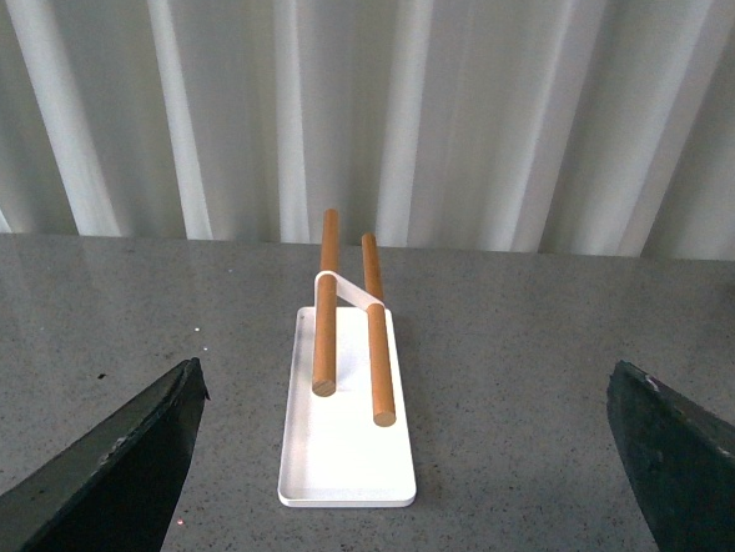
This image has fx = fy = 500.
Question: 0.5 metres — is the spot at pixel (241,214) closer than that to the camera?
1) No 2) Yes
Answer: 1)

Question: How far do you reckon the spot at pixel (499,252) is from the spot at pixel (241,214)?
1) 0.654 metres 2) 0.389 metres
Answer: 2)

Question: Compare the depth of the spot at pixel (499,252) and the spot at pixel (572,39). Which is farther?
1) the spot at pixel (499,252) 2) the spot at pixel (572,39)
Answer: 1)

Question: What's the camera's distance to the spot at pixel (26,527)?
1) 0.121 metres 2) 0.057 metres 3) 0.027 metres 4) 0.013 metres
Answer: 2)

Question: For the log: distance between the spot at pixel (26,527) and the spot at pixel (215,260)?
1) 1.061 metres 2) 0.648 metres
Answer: 2)

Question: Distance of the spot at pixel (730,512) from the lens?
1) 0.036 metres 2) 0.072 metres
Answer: 2)

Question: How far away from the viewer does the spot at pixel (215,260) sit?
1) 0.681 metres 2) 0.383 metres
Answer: 1)

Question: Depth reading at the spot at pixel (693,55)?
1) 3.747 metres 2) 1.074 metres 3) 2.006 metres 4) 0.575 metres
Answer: 4)

